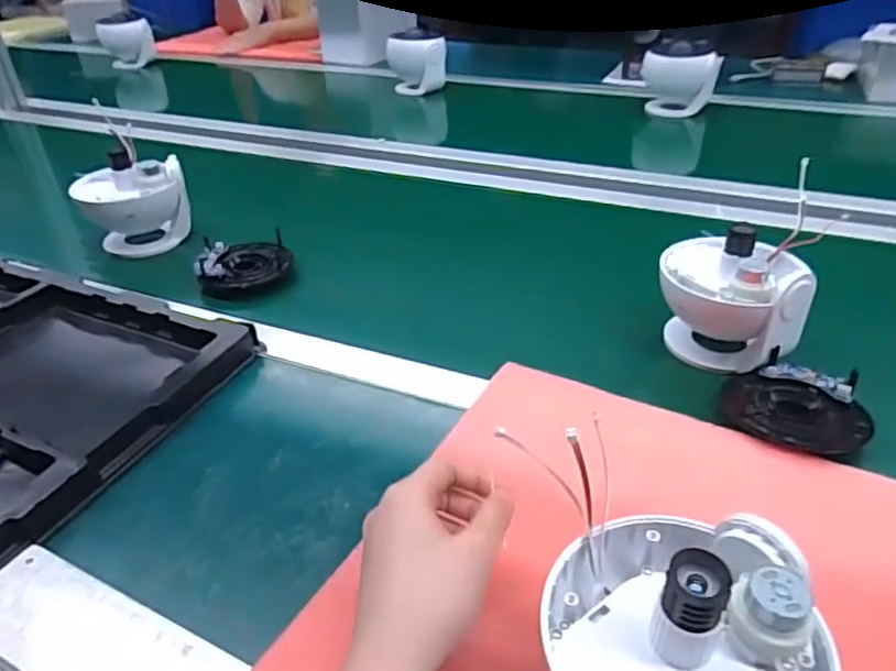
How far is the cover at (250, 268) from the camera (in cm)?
71.9
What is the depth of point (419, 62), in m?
1.28
